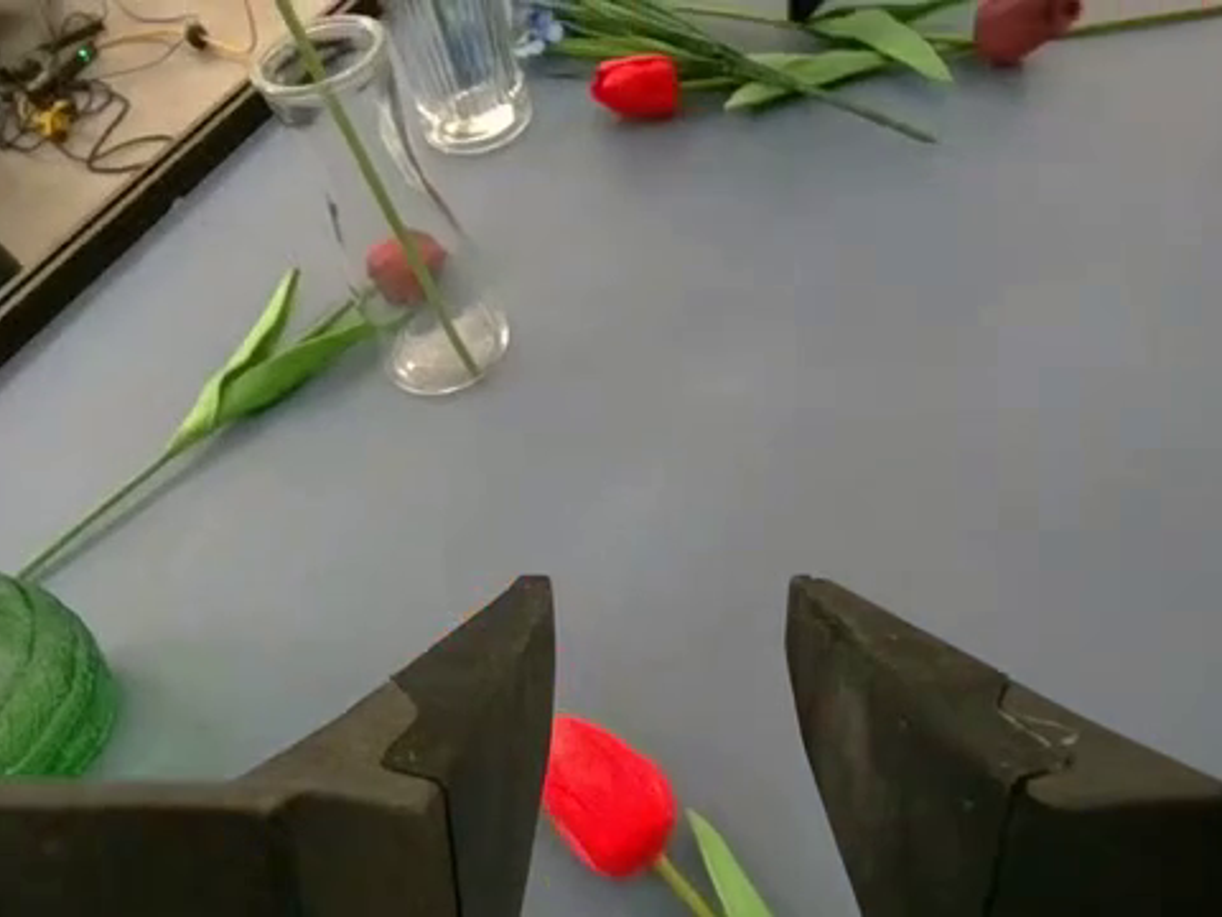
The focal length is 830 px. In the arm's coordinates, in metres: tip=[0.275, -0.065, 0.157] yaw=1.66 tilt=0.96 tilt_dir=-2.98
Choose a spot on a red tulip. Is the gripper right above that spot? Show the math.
Red tulip: at (596, 790)
Where the gripper would land: (694, 840)
Error right in the picture ≈ -0.026 m
Error up in the picture ≈ 0.010 m
Picture right, in the arm's axes = (cos(yaw), sin(yaw)) = (cos(1.66), sin(1.66)) = (-0.089, 0.996)
Picture up, in the arm's axes = (-sin(yaw), cos(yaw)) = (-0.996, -0.089)
Move = error right · picture right + error up · picture up = -0.026 · (-0.089, 0.996) + 0.010 · (-0.996, -0.089) = (-0.008, -0.027) m
Goal = tip + move = (0.275, -0.065) + (-0.008, -0.027) = (0.267, -0.092) m
Distance to move = √((-0.008)² + (-0.027)²) = 0.028 m
Lined up (within 0.02 m)? 0.028 ≥ 0.02, so no
